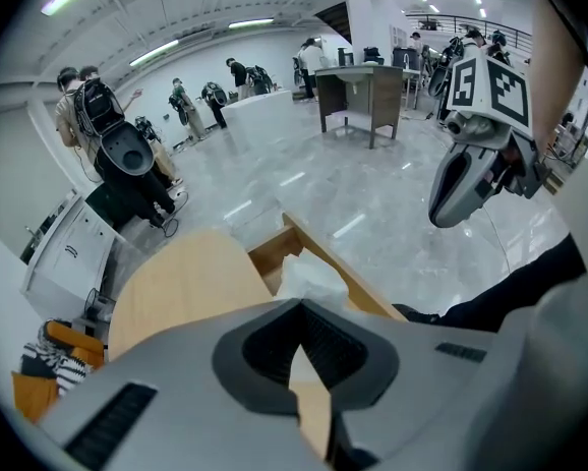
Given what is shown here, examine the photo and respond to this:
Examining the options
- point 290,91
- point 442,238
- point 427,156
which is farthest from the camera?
point 290,91

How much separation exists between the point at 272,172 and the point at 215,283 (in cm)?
124.2

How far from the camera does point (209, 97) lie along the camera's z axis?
268.3 cm

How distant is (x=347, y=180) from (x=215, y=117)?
164.71 inches

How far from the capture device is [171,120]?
10.230 ft

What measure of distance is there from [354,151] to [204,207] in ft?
4.84

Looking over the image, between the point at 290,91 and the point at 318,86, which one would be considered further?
the point at 290,91

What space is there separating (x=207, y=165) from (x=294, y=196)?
1628 mm

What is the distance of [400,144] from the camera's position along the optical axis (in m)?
1.24

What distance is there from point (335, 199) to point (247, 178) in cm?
85.8

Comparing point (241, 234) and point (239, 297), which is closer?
point (239, 297)

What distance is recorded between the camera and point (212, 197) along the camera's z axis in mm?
1301

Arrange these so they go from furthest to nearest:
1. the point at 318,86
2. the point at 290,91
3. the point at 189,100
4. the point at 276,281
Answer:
1. the point at 189,100
2. the point at 290,91
3. the point at 318,86
4. the point at 276,281

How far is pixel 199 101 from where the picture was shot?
300.0cm

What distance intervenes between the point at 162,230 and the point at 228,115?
178.3cm

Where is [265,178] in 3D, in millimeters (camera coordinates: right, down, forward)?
(-256, -498, 1280)

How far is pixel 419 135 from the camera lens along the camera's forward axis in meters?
1.32

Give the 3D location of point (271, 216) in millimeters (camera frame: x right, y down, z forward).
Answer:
(-150, -126, 990)

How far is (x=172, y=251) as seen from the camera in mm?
347

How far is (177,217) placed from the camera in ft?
4.13

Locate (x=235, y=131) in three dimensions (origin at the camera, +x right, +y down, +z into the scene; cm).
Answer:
(-84.0, -145.3, 183.2)

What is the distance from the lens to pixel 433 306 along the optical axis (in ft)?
1.62
